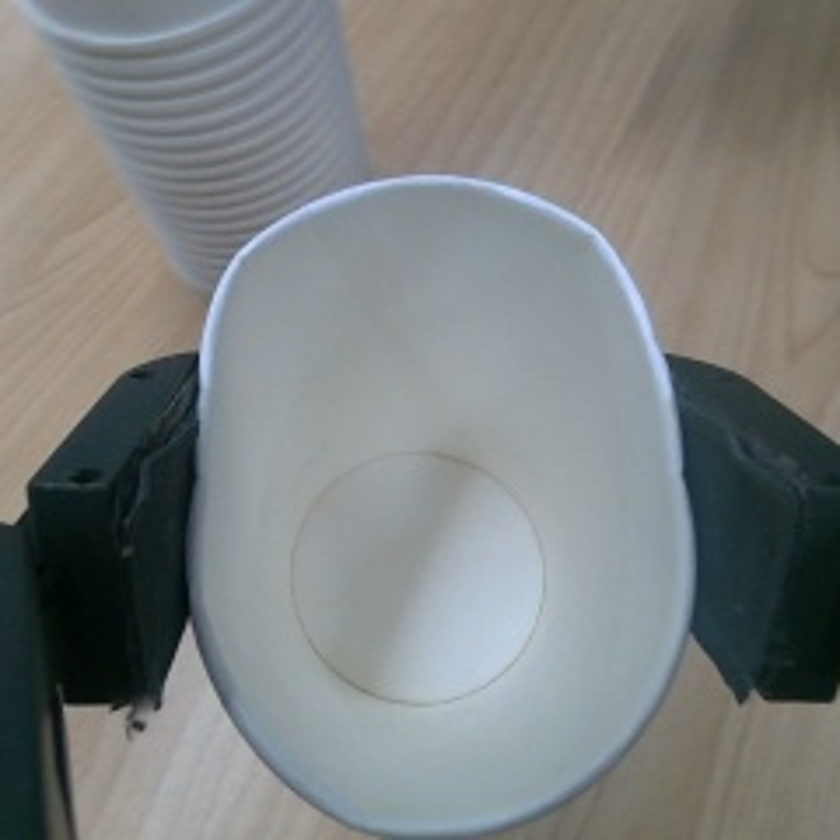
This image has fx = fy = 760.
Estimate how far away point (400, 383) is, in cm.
12.9
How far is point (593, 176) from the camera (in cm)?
24.9
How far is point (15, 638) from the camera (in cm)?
6.1
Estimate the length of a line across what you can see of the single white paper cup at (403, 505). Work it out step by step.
Actual size ~ 6.0 cm
Opposite edges: (194, 505), (684, 505)
Apparent size = 684 - 194 = 490 px
